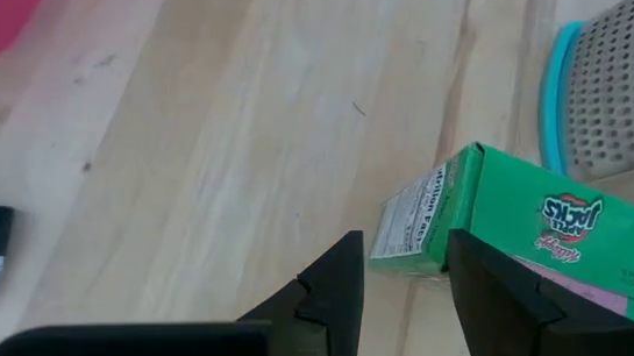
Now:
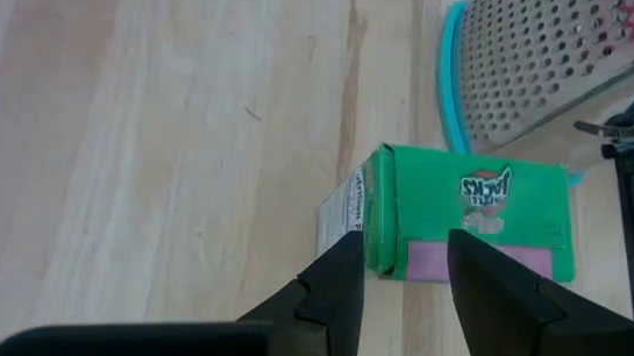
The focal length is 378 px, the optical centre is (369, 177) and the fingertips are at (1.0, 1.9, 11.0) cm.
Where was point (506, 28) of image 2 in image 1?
[619, 58]
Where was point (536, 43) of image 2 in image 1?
out of view
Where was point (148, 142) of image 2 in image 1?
[262, 124]
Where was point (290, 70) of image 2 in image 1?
[398, 72]
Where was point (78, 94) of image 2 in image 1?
[210, 72]
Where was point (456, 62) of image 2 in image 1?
[565, 84]
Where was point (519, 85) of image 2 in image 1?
[626, 116]
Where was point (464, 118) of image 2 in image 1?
[567, 141]
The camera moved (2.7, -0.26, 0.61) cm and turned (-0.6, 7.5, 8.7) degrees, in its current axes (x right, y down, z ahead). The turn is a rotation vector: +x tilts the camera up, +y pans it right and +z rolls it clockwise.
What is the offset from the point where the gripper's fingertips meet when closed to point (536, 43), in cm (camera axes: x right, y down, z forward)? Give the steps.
Match in image 1: out of view, so can't triangulate
Depth by eye ≈ 20.2 cm
Right of the camera = (x − centre x) × depth ÷ focal length = (536 − 369) × 20.2 ÷ 378 = 8.9 cm
Down from the camera = (y − centre y) × depth ÷ focal length = (43 − 177) × 20.2 ÷ 378 = -7.2 cm
Offset = (right, down, depth) − fingertips = (8.9, -7.2, 20.2) − (1.0, 1.9, 11.0) = (7.9, -9.1, 9.2) cm
Between the fingers? no
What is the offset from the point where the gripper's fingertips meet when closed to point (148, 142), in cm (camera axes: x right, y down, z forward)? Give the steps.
Match in image 1: (262, 124)
Lens distortion: small
With the camera's turn undone = (262, 124) rotated by (0.6, -7.5, -8.7) degrees = (199, 139)
Disparity in x = 199 − 148 = 51 px
Pixels from centre = 199 − 369 = -170 px
Depth = (focal length × move right − pixels from centre × move ahead) ÷ disparity = (378 × 2.7 − (-170) × 0.61) ÷ 51 = (1020.6 − (-103.7)) ÷ 51 = 1124.3 ÷ 51 = 22.0 cm
Right of the camera = (x − centre x) × depth ÷ focal length = (148 − 369) × 22.0 ÷ 378 = -12.9 cm
Down from the camera = (y − centre y) × depth ÷ focal length = (142 − 177) × 22.0 ÷ 378 = -2.0 cm
Offset = (right, down, depth) − fingertips = (-12.9, -2.0, 22.0) − (1.0, 1.9, 11.0) = (-13.9, -3.9, 11.0) cm
Between the fingers? no
